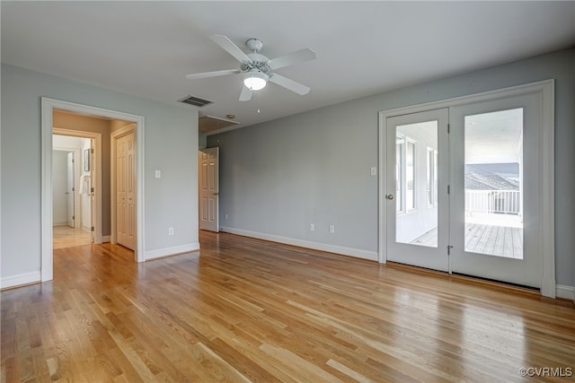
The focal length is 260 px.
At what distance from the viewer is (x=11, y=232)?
2953 mm

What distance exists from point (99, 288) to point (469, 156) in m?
4.57

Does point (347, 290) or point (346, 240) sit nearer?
point (347, 290)

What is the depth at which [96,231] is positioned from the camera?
5223 millimetres

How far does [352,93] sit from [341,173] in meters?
1.25

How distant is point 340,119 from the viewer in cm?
436

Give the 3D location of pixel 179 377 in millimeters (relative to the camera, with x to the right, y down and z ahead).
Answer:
(-644, 1106, 1560)

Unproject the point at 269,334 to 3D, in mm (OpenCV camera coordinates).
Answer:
(-135, 1099, 2018)

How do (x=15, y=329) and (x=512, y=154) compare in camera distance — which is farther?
(x=512, y=154)

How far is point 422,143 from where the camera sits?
358 centimetres

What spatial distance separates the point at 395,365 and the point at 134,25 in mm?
3252

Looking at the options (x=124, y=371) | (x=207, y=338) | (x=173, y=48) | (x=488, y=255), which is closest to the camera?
(x=124, y=371)

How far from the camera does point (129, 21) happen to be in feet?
7.11

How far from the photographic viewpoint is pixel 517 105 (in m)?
2.89

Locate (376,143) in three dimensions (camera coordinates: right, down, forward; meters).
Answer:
(1.34, -0.73, 3.94)

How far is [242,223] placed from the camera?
6078mm

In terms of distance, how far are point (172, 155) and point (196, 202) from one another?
0.91m

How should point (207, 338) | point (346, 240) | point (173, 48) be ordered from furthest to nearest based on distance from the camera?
point (346, 240) → point (173, 48) → point (207, 338)

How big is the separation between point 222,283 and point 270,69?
7.81ft

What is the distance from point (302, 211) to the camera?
4.94m

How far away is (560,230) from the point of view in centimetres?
267

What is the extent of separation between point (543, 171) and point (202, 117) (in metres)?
5.12

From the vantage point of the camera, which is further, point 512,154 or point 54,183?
point 54,183
